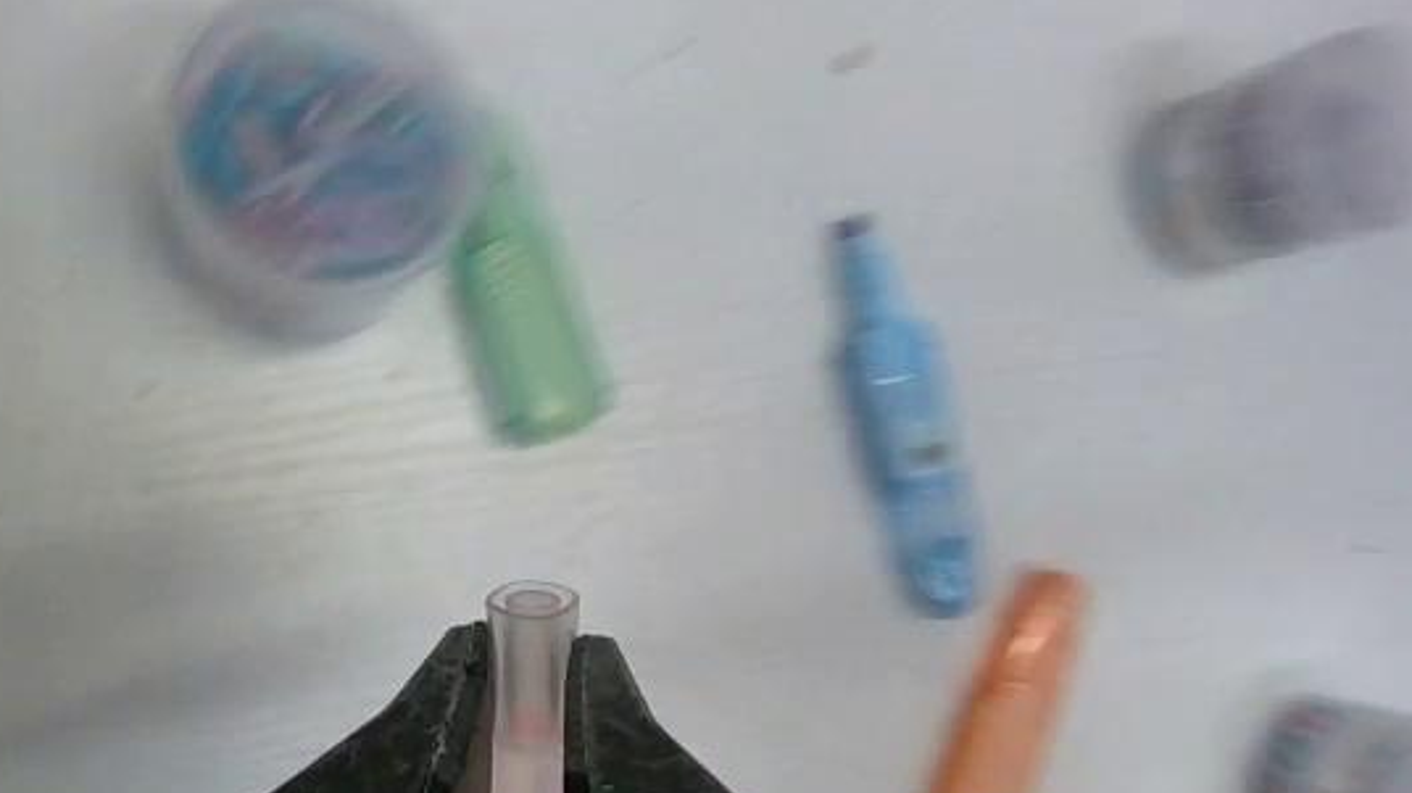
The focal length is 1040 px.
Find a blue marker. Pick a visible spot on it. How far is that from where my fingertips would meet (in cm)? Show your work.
Where the fingertips would meet: at (535, 658), depth ≈ 14.9 cm
Blue marker: at (894, 359), depth ≈ 29.0 cm
Forward = object depth − fingertip depth = 29.0 − 14.9 = 14.1 cm
Right of the fingertips ≈ 9.5 cm
Down from the fingertips ≈ -6.8 cm
Distance = √(forward² + right² + down²) = √(14.1² + 9.5² + (-6.8)²) = 18.3 cm
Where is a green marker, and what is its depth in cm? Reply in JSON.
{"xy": [520, 301], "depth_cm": 25.0}
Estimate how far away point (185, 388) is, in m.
0.235
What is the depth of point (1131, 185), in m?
0.337
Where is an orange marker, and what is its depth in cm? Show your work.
Pixel: (999, 741)
Edges: (970, 686), (1055, 716)
Apparent size = √((1055 − 970)² + (716 − 686)²) = 90 px
Actual size ≈ 2.7 cm
Distance = focal length × actual size ÷ apparent size = 1040 × 2.7 ÷ 90 = 31.2 cm
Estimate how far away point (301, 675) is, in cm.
24.4
